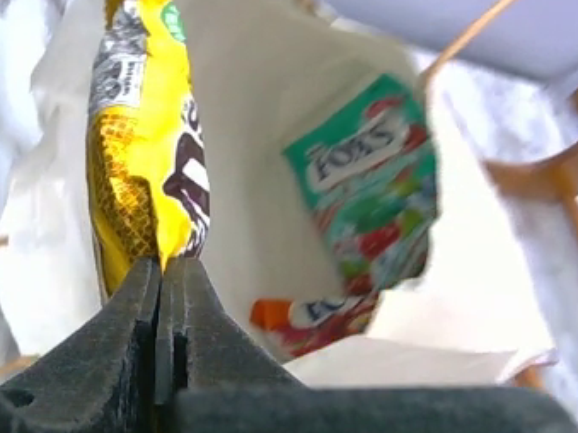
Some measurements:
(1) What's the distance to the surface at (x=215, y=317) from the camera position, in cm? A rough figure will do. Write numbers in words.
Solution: Ten centimetres.
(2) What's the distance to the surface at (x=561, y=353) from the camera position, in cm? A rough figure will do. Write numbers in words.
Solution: Sixty-seven centimetres.
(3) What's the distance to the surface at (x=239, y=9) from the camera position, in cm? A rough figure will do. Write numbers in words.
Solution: Thirty-nine centimetres.
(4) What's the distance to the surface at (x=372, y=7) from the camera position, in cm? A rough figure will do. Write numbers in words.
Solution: Eighty-one centimetres.
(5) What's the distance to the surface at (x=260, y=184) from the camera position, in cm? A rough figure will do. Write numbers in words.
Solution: Fifty-eight centimetres.
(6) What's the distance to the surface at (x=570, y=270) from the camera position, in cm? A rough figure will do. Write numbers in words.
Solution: Seventy-four centimetres.
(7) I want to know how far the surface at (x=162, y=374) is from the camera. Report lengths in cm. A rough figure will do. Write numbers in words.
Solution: Eight centimetres.
